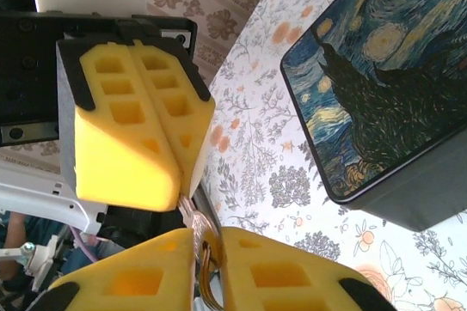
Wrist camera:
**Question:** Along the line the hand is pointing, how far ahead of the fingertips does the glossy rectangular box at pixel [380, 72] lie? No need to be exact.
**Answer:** 6 in

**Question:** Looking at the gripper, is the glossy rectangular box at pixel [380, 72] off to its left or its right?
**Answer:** Right

